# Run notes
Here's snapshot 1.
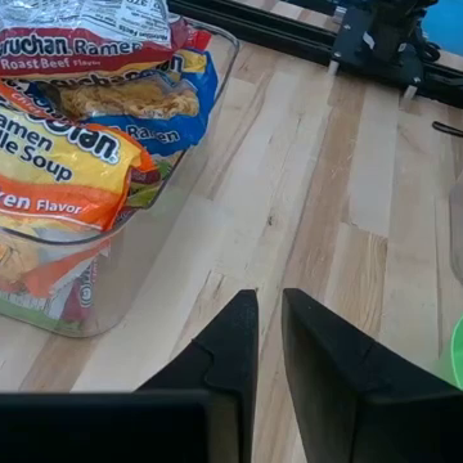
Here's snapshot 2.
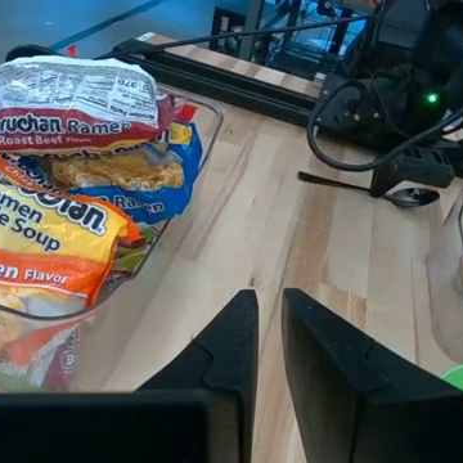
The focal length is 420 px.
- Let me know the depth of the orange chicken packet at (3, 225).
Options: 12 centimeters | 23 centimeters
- 23 centimeters
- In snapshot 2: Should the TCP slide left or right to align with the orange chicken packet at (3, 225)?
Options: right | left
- left
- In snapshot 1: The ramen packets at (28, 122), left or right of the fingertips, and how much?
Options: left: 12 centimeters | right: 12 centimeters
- left: 12 centimeters
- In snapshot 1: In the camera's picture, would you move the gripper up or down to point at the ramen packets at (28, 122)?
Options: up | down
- up
